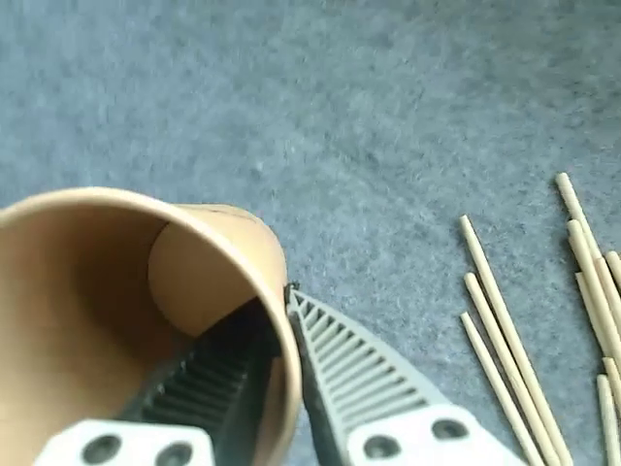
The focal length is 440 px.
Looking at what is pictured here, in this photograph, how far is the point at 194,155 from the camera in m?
0.234

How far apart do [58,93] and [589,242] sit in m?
0.289

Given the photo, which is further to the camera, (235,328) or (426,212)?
(426,212)

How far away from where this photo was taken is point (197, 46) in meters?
0.242

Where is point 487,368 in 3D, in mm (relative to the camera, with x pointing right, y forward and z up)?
(86, 213, -66)

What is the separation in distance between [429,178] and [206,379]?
0.172m

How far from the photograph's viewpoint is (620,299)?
0.212 metres

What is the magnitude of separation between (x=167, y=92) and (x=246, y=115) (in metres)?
0.045

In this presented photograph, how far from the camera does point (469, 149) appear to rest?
0.232 metres

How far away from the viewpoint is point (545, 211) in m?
0.226

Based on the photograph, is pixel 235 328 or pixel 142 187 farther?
pixel 142 187

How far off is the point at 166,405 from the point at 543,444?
19.4 centimetres

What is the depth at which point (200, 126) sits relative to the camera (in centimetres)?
23.6

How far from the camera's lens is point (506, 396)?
0.689ft

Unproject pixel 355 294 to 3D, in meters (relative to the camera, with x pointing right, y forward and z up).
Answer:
(0.023, 0.223, -0.032)

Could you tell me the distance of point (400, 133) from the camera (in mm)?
234

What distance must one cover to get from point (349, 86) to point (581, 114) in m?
0.124

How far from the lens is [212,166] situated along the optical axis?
23.4 centimetres

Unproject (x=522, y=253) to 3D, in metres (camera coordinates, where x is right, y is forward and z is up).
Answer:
(0.108, 0.223, -0.011)

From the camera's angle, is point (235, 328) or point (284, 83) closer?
point (235, 328)

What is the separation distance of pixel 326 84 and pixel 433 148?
0.067 meters
